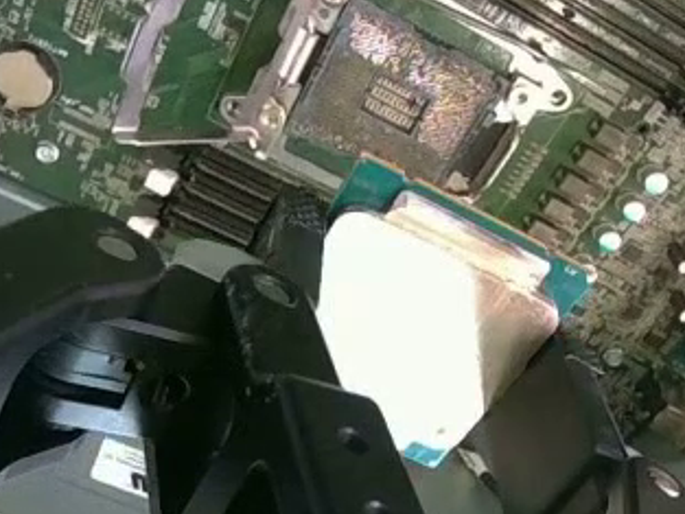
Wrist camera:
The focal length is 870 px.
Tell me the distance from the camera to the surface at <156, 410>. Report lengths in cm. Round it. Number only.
11
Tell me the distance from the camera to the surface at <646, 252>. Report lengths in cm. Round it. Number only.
32
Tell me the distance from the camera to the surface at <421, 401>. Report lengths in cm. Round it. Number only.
15
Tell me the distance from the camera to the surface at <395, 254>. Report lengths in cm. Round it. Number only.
14
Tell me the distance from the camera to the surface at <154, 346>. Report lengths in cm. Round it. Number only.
10
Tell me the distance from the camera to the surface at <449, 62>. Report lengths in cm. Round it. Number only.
29
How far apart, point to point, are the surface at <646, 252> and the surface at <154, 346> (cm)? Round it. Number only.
26
